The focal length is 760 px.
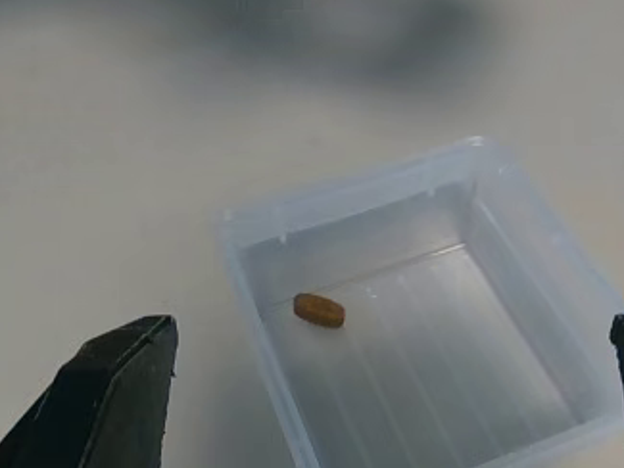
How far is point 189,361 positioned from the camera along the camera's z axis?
0.262 meters

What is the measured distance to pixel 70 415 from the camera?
0.288ft

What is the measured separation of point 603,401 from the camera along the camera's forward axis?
0.765 ft

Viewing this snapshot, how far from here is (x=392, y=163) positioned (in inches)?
12.55

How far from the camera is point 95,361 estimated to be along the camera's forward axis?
98 mm
